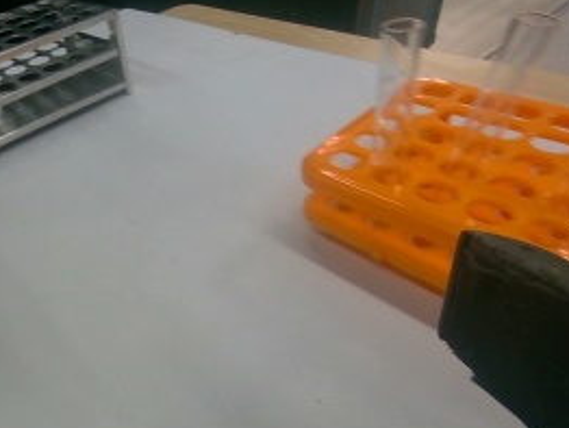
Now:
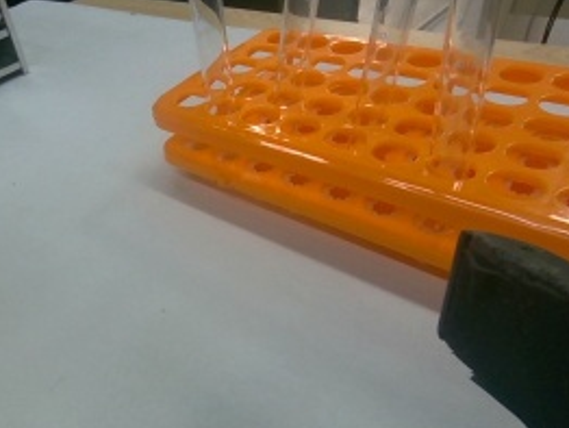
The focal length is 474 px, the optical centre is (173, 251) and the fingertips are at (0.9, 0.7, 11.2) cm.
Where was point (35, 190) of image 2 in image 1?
[155, 232]
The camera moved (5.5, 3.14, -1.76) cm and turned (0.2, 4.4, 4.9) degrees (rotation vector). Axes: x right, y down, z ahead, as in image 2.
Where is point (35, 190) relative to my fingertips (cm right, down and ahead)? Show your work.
Same point in image 1: (155, 232)
Lens distortion: small
With the camera's turn undone = (155, 232) rotated by (-0.2, -4.4, -4.9) degrees = (117, 237)
Shift in x = 117 − 35 = 82 px
Pixels from centre = 117 − 173 = -56 px
Depth = (focal length × move right − pixels from centre × move ahead) / shift = (474 × 5.5 − (-56) × (-1.76)) / 82 = (2607 − 98.56) / 82 = 2508.44 / 82 = 30.6 cm
Right of the camera = (x − centre x) × depth / focal length = (35 − 173) × 30.6 / 474 = -8.9 cm
Down from the camera = (y − centre y) × depth / focal length = (190 − 251) × 30.6 / 474 = -3.9 cm
Offset = (right, down, depth) − fingertips = (-8.9, -3.9, 30.6) − (0.9, 0.7, 11.2) = (-9.8, -4.6, 19.4) cm
Between the fingers? no
